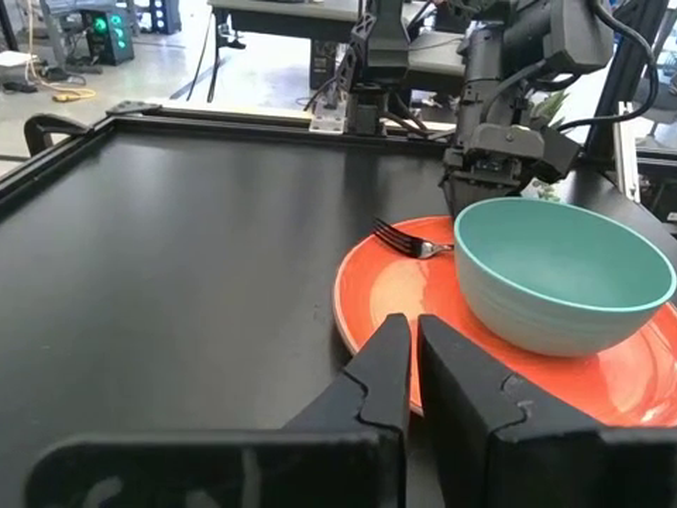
Q: How far does the camera sit from the fork near <412, 244>, in mm?
A: Somewhere near 409 mm.
Q: How far do you reckon the spot at <48, 105> is from the fork near <412, 244>, in mm?
A: Best guess: 3760 mm.
Q: Tell me how far into the scene the spot at <189, 285> sits, measured from the camera. Answer in mm.
A: The depth is 381 mm.
Q: What is the distance between the camera and the spot at <491, 117>, in mm?
A: 388 mm from the camera.
